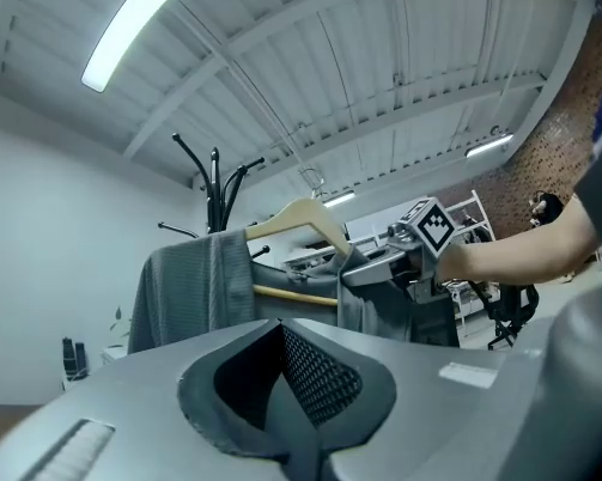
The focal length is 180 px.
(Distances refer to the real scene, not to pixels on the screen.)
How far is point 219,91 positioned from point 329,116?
114.9 cm

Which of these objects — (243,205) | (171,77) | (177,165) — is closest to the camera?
(171,77)

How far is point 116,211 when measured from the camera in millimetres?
1072

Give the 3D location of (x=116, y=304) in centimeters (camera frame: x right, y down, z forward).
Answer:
(-138.9, 54.5, 94.1)

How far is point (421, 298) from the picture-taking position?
10.49 inches

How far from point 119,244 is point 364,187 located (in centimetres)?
362.3

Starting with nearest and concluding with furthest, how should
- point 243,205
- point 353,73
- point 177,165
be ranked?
1. point 353,73
2. point 177,165
3. point 243,205

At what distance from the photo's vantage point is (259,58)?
37.57 inches

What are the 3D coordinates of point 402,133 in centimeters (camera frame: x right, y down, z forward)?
(145.2, -143.1, 212.6)

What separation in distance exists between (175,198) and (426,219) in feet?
7.360

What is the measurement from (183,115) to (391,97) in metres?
2.149

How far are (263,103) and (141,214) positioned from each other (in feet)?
5.190

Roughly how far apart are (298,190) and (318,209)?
2883mm

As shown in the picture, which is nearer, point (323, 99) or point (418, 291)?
point (418, 291)

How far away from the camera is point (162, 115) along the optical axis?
0.985 meters

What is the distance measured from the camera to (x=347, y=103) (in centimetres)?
155.9

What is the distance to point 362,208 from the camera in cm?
367.8

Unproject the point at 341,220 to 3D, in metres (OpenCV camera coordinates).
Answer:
(0.885, -0.419, 3.892)

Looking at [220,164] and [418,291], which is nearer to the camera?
[418,291]

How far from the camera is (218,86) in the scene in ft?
3.558

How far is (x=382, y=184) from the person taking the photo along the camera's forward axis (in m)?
3.130

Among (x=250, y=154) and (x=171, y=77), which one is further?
(x=250, y=154)

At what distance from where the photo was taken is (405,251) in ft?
0.848
